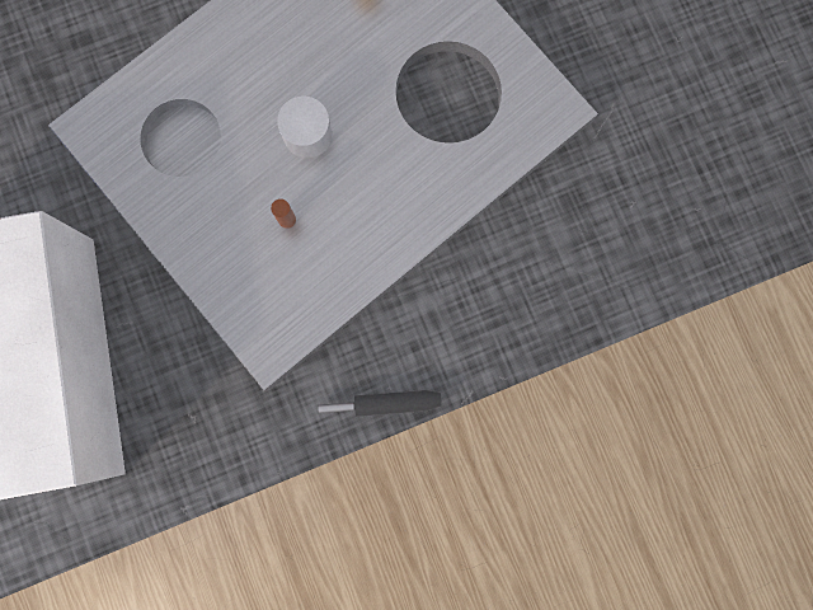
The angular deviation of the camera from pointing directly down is 7°.
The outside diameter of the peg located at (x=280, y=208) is 0.9 cm.
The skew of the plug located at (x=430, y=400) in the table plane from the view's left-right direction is 4°.
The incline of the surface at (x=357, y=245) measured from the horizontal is 0°.
